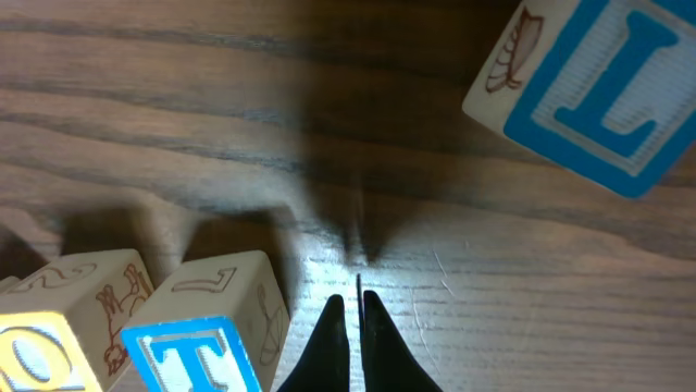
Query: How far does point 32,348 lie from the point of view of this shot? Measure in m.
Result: 0.089 m
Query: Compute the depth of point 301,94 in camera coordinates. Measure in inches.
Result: 3.6 in
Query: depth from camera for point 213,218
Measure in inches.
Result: 4.2 in
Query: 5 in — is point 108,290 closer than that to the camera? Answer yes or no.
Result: yes
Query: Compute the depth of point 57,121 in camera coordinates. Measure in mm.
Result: 99 mm
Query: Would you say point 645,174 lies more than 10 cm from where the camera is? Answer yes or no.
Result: no
